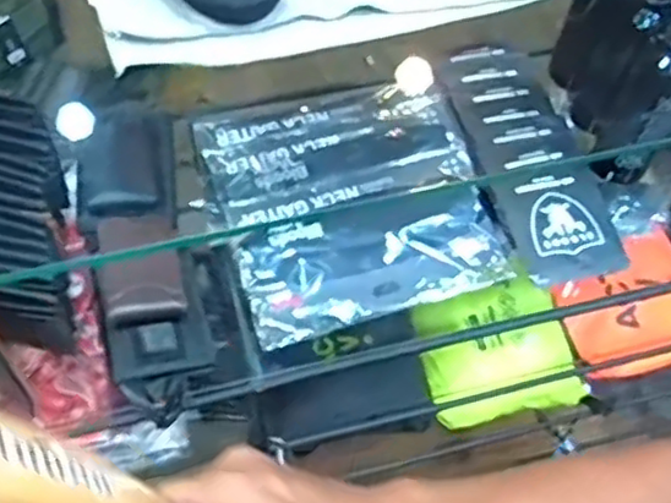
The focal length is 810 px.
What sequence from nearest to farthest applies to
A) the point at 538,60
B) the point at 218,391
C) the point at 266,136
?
1. the point at 218,391
2. the point at 266,136
3. the point at 538,60

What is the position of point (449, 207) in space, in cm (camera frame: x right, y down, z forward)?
(11.5, -4.4, 81.0)

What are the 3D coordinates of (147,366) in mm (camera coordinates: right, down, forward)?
(-163, 100, 698)

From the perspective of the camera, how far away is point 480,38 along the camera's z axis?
3.110 feet

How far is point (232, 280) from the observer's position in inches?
29.81

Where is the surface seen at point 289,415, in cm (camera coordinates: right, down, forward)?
(-5.3, 19.0, 92.5)

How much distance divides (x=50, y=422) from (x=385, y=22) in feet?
1.623

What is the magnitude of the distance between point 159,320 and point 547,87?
520mm

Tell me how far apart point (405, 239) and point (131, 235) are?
26.2 cm

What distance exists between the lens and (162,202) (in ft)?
2.613

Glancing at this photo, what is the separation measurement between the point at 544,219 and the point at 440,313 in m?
0.295

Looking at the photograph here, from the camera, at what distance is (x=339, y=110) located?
84.9 cm

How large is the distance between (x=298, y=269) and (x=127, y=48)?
30.4 cm

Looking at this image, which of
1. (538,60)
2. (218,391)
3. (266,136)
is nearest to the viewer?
(218,391)

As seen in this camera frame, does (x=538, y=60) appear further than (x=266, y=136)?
Yes

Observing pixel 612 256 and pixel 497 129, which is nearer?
pixel 612 256

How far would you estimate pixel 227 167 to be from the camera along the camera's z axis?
807 millimetres

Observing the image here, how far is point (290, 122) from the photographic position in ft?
2.758

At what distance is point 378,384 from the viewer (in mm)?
939

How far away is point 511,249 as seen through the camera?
0.813 metres

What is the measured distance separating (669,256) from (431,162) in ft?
1.664

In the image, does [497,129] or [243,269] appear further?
[497,129]

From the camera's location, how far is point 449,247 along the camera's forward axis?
0.795m
